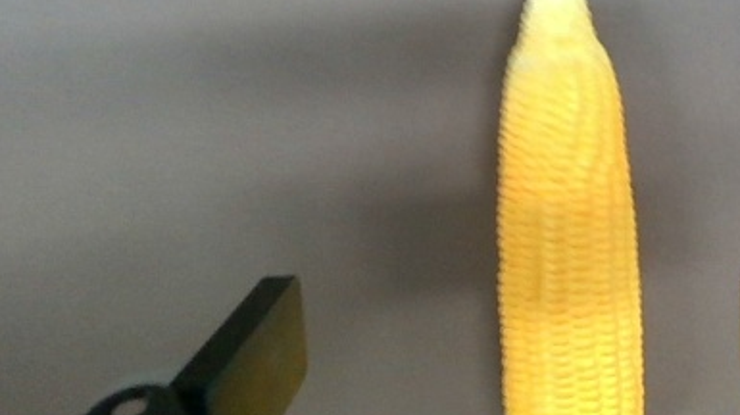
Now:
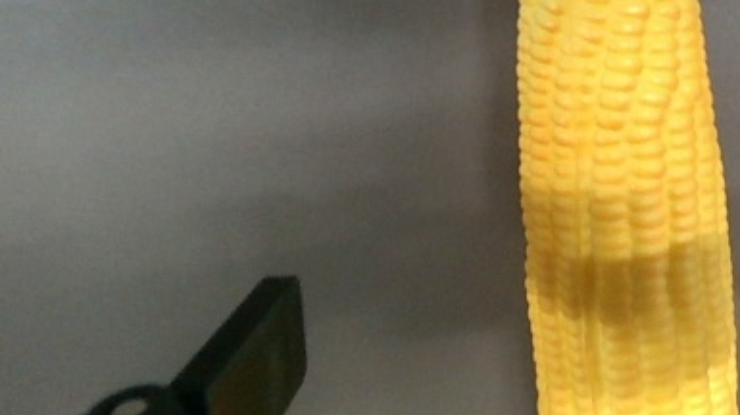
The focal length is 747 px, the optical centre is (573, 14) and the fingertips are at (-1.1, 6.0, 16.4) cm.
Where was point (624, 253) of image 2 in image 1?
[563, 267]
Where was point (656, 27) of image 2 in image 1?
[589, 119]
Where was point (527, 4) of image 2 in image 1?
[507, 99]
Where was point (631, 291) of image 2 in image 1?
[567, 292]
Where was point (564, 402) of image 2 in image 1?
[520, 371]
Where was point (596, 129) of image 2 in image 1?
[549, 182]
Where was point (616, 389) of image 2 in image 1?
[555, 359]
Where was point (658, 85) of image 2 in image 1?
[589, 156]
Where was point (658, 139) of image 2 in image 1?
[588, 190]
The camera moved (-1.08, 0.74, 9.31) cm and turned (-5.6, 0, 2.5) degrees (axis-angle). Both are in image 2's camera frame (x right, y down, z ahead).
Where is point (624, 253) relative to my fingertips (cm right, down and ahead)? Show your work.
In image 1: (563, 267)
Lens distortion: small
Without the rotation = (563, 267) rotated by (5.6, 0, -2.5) degrees = (572, 188)
Shift in y = 188 - 253 = -65 px
Pixels from centre = 188 - 14 = 174 px
Depth = (focal length * move down - pixels from centre * move ahead) / shift = (747 * 0.74 - 174 * 9.31) / (-65) = (552.78 - 1619.94) / (-65) = -1067.16 / (-65) = 16.4 cm
Right of the camera = (x - centre x) * depth / focal length = (624 - 573) * 16.4 / 747 = 1.1 cm
Down from the camera = (y - centre y) * depth / focal length = (253 - 14) * 16.4 / 747 = 5.2 cm
Offset = (right, down, depth) - fingertips = (1.1, 5.2, 16.4) - (-1.1, 6.0, 16.4) = (2.2, -0.8, 0.0) cm
Would the fingertips close on that exact spot? maybe
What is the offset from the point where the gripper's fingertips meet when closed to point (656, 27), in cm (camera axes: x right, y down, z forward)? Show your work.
In image 1: (589, 119)
Lens distortion: small
Without the rotation = (589, 119) rotated by (5.6, 0, -2.5) degrees = (592, 45)
Shift in x = 592 - 656 = -64 px
Pixels from centre = 592 - 573 = 19 px
Depth = (focal length * move right - pixels from centre * move ahead) / shift = (747 * (-1.08) - 19 * 9.31) / (-64) = (-806.76 - 176.89) / (-64) = -983.65 / (-64) = 15.4 cm
Right of the camera = (x - centre x) * depth / focal length = (656 - 573) * 15.4 / 747 = 1.7 cm
Down from the camera = (y - centre y) * depth / focal length = (27 - 14) * 15.4 / 747 = 0.3 cm
Offset = (right, down, depth) - fingertips = (1.7, 0.3, 15.4) - (-1.1, 6.0, 16.4) = (2.8, -5.7, -1.0) cm
Would the fingertips close on that exact spot? no
